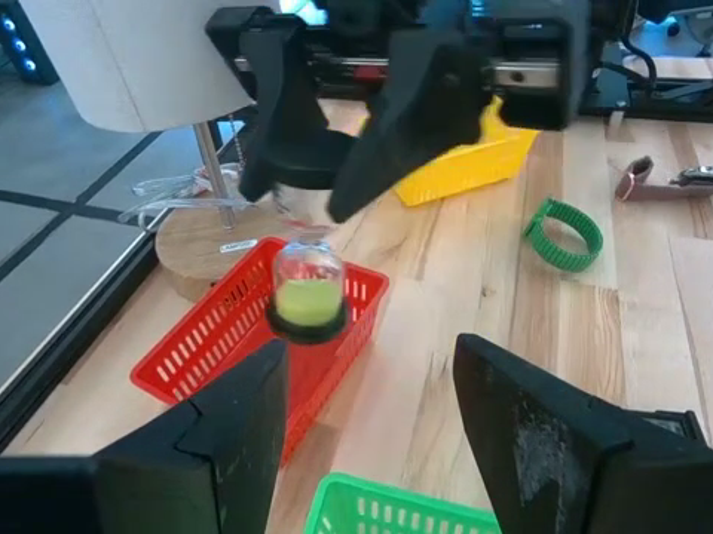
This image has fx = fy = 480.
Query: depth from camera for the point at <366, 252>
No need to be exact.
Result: 45 cm
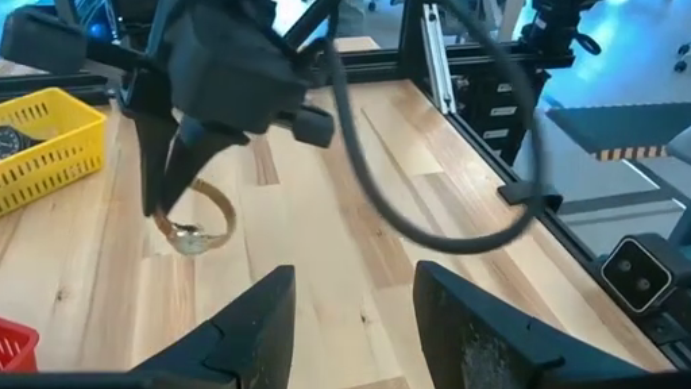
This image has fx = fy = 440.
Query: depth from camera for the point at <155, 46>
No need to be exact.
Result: 22 cm
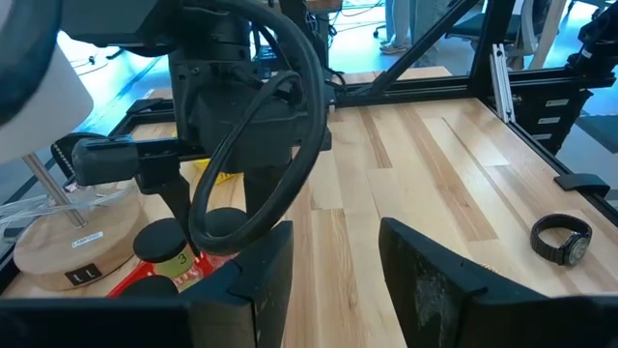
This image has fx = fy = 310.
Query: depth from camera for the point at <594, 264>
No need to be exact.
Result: 33 cm
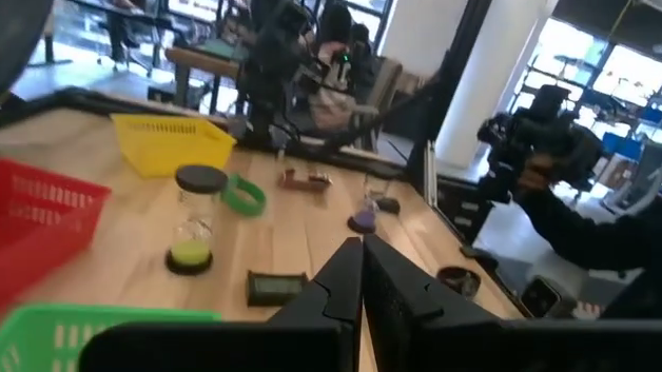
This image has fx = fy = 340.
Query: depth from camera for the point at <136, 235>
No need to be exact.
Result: 36 cm
